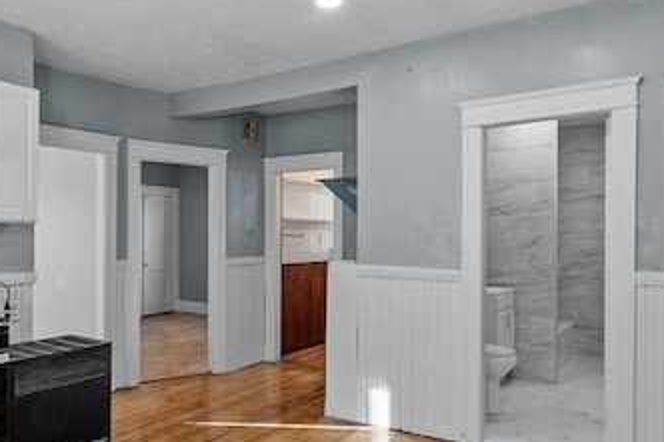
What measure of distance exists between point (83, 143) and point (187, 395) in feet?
7.05

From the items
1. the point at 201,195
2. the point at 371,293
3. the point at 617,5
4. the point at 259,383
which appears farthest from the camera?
the point at 201,195

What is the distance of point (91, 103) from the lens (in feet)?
15.6

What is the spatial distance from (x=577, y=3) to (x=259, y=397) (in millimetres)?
3491

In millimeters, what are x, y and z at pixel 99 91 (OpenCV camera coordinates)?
(-1862, -1032, 4812)

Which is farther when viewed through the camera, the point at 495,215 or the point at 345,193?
the point at 495,215

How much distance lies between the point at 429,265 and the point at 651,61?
1.66m

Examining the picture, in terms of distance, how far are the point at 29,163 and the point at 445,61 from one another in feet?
8.48

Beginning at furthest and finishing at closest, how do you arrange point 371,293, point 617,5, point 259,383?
point 259,383
point 371,293
point 617,5

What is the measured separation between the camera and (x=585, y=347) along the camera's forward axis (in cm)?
664

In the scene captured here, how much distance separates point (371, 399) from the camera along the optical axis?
14.1ft

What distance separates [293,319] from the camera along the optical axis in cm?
665

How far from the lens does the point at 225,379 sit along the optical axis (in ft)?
17.9

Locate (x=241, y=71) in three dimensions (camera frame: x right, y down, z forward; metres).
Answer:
(-0.71, -1.15, 4.76)

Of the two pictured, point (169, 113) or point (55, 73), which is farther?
point (169, 113)

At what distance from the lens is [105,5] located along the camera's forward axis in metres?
3.31

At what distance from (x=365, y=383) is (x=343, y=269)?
806 millimetres

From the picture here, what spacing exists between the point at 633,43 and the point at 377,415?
8.92 ft

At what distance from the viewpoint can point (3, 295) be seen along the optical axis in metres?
3.43

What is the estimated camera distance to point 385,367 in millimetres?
4259

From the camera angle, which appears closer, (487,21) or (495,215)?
(487,21)

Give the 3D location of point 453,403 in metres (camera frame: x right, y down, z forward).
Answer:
(0.74, 1.14, 3.96)

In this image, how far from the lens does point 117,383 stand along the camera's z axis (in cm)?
491
